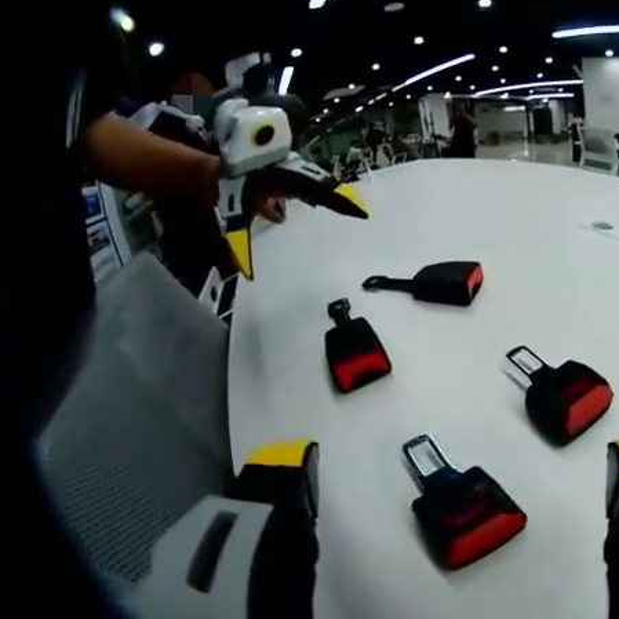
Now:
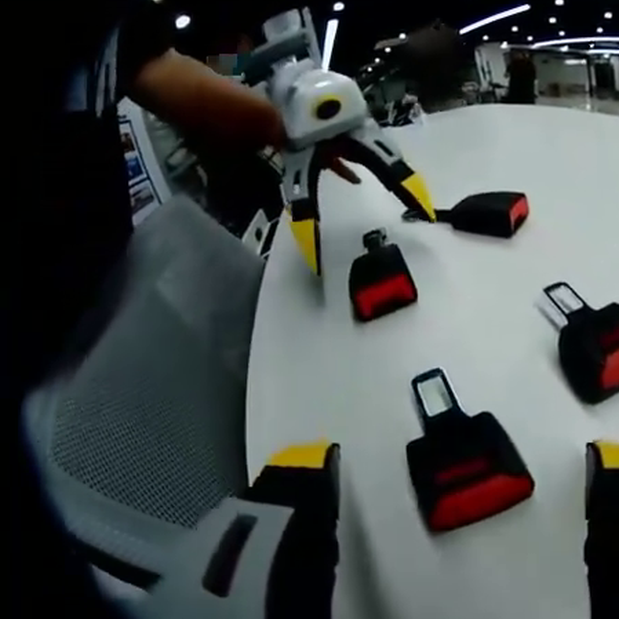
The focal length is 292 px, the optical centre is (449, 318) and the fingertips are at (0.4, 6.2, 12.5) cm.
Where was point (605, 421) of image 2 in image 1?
[572, 460]
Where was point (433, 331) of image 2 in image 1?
[411, 399]
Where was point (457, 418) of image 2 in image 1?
[449, 475]
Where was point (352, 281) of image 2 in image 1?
[329, 356]
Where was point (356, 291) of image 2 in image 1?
[334, 365]
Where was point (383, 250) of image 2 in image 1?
[352, 323]
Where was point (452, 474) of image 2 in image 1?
[457, 518]
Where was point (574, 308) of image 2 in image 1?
[534, 368]
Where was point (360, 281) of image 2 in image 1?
[337, 356]
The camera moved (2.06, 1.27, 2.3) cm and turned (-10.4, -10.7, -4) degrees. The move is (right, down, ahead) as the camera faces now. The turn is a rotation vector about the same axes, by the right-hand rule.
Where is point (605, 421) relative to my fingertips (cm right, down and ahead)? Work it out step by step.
Match in image 1: (572, 460)
Lens distortion: too large to triangulate
Depth ≈ 13.3 cm
Right of the camera ≈ 8.3 cm
Down from the camera ≈ 5.5 cm
From the fingertips = (right, down, depth) - fingertips = (8.3, 5.5, 13.3) - (0.4, 6.2, 12.5) = (7.9, -0.7, 0.8) cm
Is that point where the fingertips would close? no
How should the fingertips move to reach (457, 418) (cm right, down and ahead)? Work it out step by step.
Match in image 1: (449, 475)
Lens distortion: large, but it mostly cancels out here
With the camera's turn undone = (449, 475) rotated by (10.4, 10.7, 4) degrees = (494, 415)
Disparity in x = 494 - 457 = 37 px
Pixels from centre = 494 - 449 = 45 px
Depth = (focal length * move right - pixels from centre * move ahead) / disparity = (292 * 2.06 - 45 * 2.3) / 37 = (601.52 - 103.5) / 37 = 498.02 / 37 = 13.5 cm
Right of the camera ≈ 0.3 cm
Down from the camera ≈ 4.8 cm
From the fingertips = (right, down, depth) - fingertips = (0.3, 4.8, 13.5) - (0.4, 6.2, 12.5) = (-0.1, -1.4, 1.0) cm
Is that point where the fingertips would close? maybe
